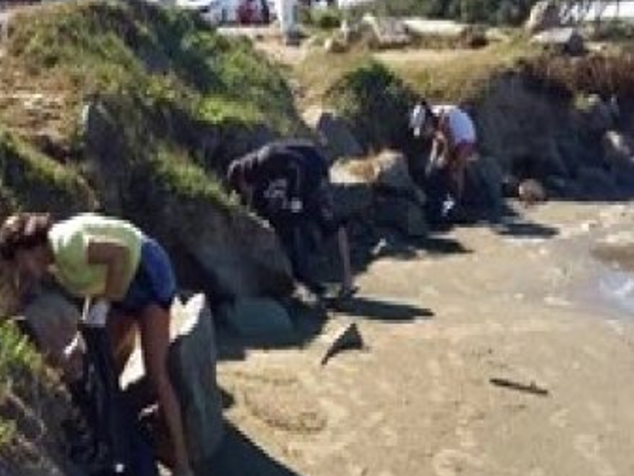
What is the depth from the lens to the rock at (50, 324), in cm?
780.1
